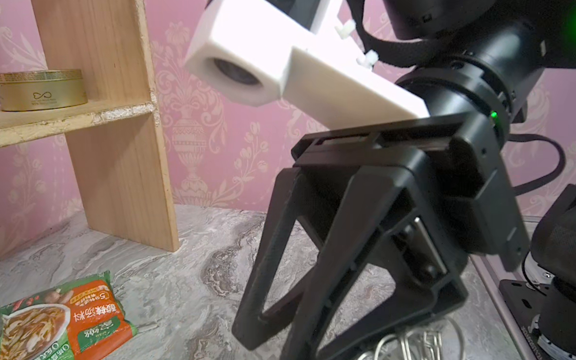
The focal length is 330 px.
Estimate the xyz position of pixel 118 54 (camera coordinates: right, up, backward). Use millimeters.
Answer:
(-222, 151, -426)

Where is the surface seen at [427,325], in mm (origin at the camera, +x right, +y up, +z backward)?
(56, -55, -133)

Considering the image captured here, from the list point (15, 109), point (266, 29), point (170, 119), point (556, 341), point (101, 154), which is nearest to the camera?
point (266, 29)

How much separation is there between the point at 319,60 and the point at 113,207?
1.673 feet

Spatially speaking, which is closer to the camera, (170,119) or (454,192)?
(454,192)

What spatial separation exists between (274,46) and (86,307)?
1.254 feet

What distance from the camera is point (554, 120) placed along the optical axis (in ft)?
1.829

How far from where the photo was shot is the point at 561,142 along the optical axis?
0.564 m

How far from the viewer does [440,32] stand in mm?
164

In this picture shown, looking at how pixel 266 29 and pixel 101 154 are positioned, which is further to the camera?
pixel 101 154

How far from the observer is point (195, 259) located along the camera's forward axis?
48.3 cm

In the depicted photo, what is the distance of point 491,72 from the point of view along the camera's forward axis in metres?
0.165

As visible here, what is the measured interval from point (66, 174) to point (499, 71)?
0.723 m

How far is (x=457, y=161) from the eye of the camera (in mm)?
118

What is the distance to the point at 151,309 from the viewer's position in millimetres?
383

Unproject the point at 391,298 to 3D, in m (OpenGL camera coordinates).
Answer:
(0.043, -0.047, -0.138)

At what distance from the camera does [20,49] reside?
54.5cm

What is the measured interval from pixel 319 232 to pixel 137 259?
16.21 inches

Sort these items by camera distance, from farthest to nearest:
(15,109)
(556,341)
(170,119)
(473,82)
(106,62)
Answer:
(170,119), (106,62), (15,109), (556,341), (473,82)

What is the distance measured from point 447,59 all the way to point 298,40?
0.304ft

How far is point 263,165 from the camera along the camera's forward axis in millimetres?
682

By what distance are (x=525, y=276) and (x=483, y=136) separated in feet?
1.350

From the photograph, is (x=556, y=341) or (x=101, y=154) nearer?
(x=556, y=341)
